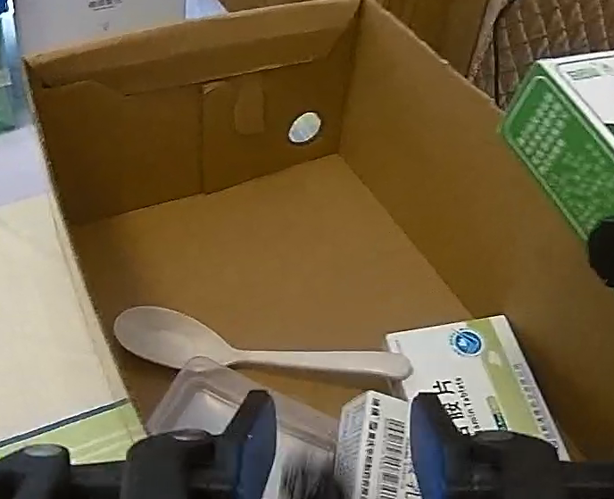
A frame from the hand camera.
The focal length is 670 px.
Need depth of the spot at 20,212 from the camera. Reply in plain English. Looking through the camera, the spot at 20,212 is about 41.1 centimeters away.
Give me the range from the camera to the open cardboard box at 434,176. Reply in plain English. The open cardboard box at 434,176 sits 38.0 centimeters from the camera.
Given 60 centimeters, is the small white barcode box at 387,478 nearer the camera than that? yes
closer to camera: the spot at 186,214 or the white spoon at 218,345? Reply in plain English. In the depth comparison of the spot at 186,214 and the white spoon at 218,345, the closer one is the white spoon at 218,345.
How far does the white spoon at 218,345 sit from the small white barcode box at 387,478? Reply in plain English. The real-world distance between the small white barcode box at 387,478 and the white spoon at 218,345 is approximately 12.2 centimeters.
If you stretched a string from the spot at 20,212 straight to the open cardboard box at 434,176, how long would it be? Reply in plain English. distance from the spot at 20,212 to the open cardboard box at 434,176 is roughly 26.5 centimeters
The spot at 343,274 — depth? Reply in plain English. As far as I can tell, the spot at 343,274 is 40.2 centimeters from the camera.
